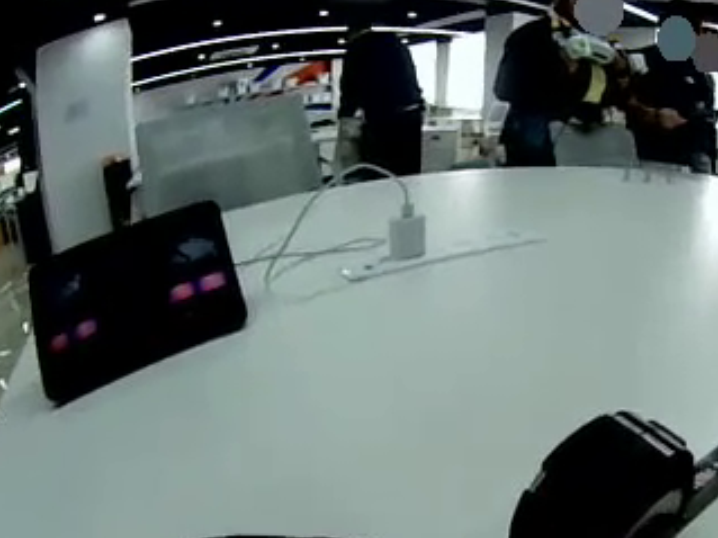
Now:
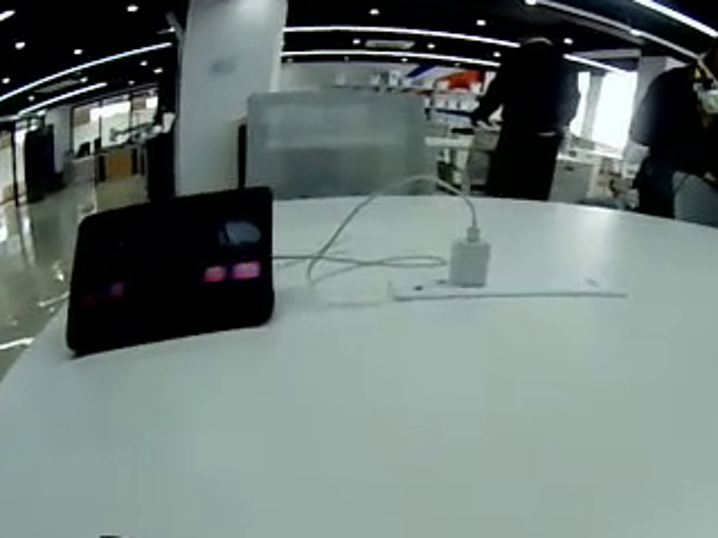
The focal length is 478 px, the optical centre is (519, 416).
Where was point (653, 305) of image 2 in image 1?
[571, 243]
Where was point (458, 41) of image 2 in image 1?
[301, 36]
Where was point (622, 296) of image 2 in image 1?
[541, 240]
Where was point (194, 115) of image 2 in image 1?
[58, 167]
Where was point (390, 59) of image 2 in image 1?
[236, 68]
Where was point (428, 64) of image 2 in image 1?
[274, 64]
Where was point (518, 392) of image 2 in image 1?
[497, 331]
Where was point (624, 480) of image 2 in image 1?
[610, 377]
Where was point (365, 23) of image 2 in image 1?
[209, 36]
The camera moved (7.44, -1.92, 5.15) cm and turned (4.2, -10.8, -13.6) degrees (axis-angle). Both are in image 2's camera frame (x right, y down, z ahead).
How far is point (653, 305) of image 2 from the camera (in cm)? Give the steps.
Match in image 1: (571, 243)
Lens distortion: too large to triangulate
Depth by eye ~ 59.7 cm
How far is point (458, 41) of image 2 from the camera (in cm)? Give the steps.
Match in image 1: (301, 36)
Lens distortion: too large to triangulate
Depth by eye ~ 479.4 cm
